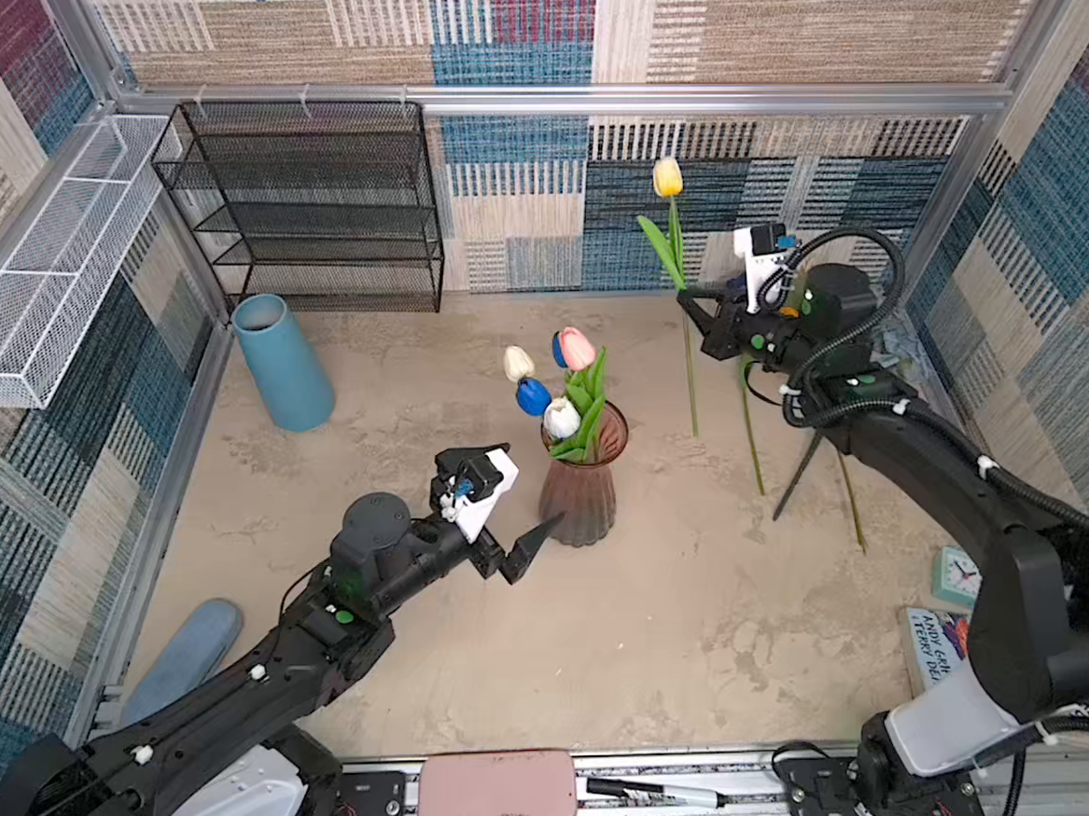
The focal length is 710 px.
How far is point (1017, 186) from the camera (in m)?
0.98
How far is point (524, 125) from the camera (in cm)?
103.5
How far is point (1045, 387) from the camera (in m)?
0.94
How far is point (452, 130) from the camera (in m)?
1.03
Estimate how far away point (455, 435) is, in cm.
105.6
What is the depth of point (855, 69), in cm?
98.0
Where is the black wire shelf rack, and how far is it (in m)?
(333, 205), 1.132 m
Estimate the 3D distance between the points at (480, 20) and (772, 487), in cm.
74.2
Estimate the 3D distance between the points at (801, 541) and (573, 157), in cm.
64.6
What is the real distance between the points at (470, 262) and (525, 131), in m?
0.27
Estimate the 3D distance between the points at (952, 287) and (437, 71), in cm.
86.6
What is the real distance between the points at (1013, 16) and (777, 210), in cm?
39.1
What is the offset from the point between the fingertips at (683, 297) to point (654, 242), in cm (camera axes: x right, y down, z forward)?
-4.1, -6.0, -3.4
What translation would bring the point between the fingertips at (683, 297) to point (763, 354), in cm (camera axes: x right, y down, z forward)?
6.5, 7.2, -9.9
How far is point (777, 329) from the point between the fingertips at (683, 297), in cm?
14.2
